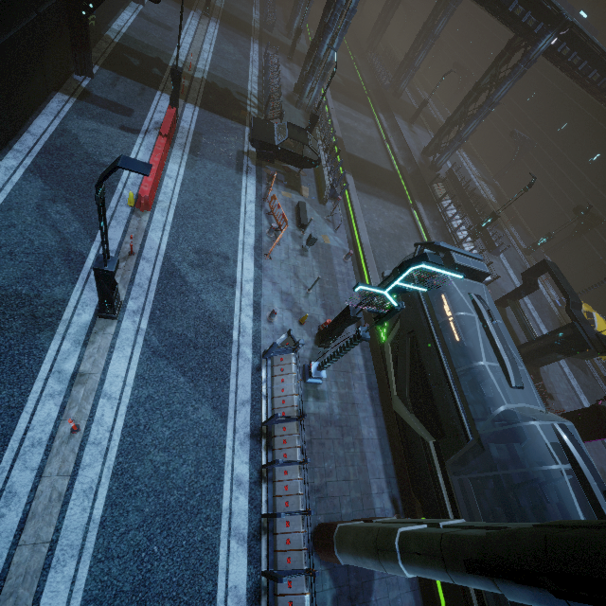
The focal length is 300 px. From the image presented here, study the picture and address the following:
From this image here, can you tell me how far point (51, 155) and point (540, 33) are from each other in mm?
30082

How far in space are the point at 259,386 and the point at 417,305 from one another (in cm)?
654

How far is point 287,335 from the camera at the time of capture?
11727 mm

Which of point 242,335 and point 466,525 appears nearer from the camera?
point 466,525

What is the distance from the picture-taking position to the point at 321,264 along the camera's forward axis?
15.0 meters

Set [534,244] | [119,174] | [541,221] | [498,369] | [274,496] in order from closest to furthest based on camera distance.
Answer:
[274,496]
[498,369]
[119,174]
[534,244]
[541,221]

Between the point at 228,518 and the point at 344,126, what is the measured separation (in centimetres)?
3077

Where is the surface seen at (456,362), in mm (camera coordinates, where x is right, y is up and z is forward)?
(5364, -2063, 10562)

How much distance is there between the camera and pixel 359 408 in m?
11.6

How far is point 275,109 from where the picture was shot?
20.5 metres

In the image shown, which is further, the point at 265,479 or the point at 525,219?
the point at 525,219

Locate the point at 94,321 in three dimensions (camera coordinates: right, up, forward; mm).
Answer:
(-6379, -564, 9258)

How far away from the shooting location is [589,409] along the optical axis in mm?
14945

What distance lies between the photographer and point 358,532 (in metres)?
7.11

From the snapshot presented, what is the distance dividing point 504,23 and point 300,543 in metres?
32.8

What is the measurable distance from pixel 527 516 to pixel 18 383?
45.7 ft

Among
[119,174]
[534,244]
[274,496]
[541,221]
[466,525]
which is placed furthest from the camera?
[541,221]

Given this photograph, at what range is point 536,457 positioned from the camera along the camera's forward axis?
15.2 metres

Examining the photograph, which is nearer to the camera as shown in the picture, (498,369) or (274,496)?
(274,496)

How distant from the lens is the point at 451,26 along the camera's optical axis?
49.4 meters

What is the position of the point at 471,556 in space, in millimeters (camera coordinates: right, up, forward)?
(2596, -3912, 4680)

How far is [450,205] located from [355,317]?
1918 centimetres

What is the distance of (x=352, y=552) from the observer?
7.05 metres
